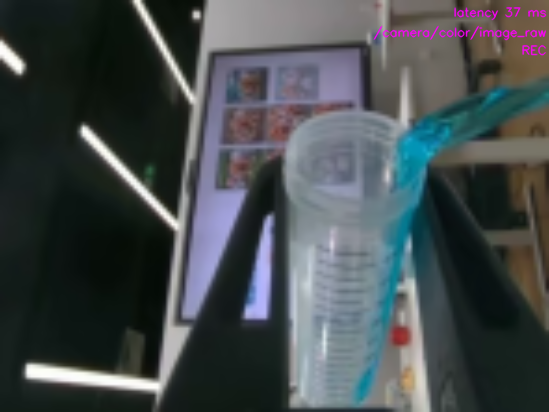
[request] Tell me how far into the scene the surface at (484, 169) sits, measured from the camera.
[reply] 2.93 m
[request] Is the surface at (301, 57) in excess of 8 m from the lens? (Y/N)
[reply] N
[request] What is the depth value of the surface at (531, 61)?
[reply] 2.36 m
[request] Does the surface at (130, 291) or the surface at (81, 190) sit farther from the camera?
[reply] the surface at (130, 291)
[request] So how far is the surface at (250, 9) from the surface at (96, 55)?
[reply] 1.93 m
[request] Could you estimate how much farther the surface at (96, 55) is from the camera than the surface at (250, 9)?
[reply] 1.06 m
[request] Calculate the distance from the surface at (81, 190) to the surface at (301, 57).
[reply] 2.74 m
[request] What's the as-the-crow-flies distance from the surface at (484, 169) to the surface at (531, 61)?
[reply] 0.76 m
